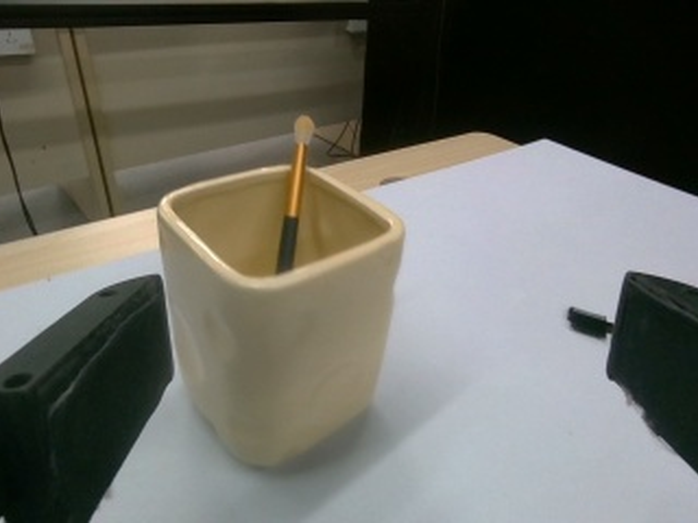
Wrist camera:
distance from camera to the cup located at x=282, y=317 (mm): 162
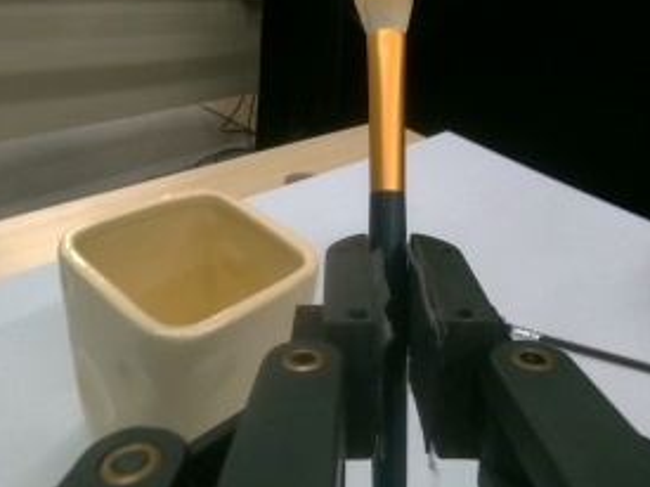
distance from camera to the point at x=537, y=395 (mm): 62
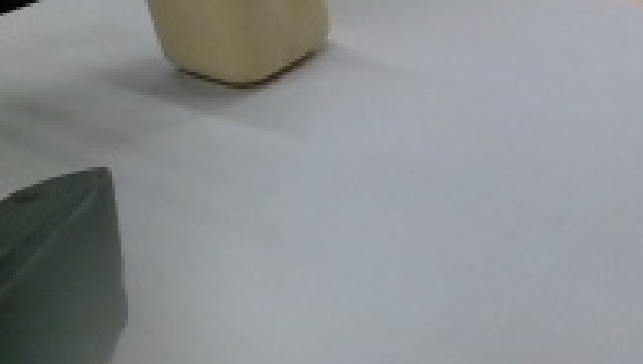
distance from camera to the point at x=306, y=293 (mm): 259
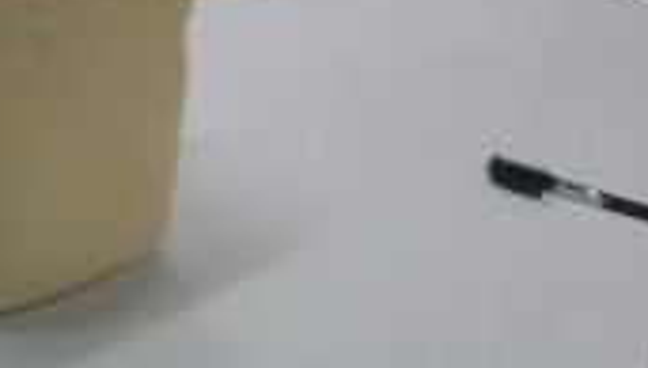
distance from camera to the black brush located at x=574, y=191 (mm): 379
